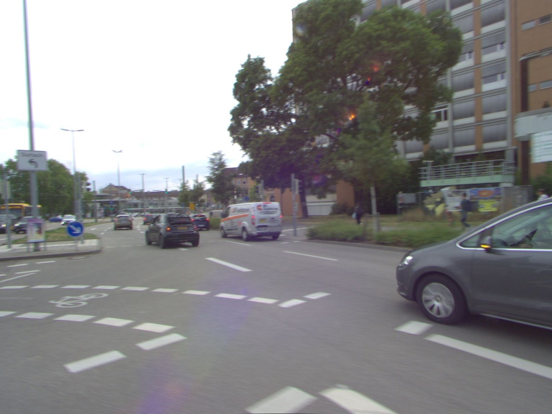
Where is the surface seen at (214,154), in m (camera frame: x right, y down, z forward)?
(-5.62, -4.59, 30.97)

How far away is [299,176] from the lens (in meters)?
35.6

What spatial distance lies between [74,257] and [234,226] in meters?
8.36

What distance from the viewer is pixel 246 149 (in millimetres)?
33841

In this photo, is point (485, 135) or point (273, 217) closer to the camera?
point (273, 217)

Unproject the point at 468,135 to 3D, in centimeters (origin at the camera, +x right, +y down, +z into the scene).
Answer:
(2590, -918, 4557)

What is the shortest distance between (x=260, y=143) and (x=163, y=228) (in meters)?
16.0

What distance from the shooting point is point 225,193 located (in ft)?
101

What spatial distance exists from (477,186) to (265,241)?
13521 millimetres

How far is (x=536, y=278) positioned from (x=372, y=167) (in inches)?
400

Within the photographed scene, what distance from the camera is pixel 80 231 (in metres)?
13.4

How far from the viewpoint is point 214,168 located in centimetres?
3089

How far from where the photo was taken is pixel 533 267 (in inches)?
141

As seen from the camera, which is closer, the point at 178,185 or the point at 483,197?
the point at 483,197

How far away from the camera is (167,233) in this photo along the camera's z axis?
1425 centimetres

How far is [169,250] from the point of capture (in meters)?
13.8

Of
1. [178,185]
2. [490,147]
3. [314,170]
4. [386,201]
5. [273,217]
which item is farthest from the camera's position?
[178,185]

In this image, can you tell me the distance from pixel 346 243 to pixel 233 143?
24.3 metres

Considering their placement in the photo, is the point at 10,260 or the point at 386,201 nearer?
the point at 10,260

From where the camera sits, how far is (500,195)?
749 inches

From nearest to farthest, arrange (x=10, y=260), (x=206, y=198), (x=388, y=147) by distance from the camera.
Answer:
(x=10, y=260) → (x=388, y=147) → (x=206, y=198)

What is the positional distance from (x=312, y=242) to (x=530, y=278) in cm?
1281

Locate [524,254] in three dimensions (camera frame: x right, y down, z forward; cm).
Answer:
(273, 50, 370)
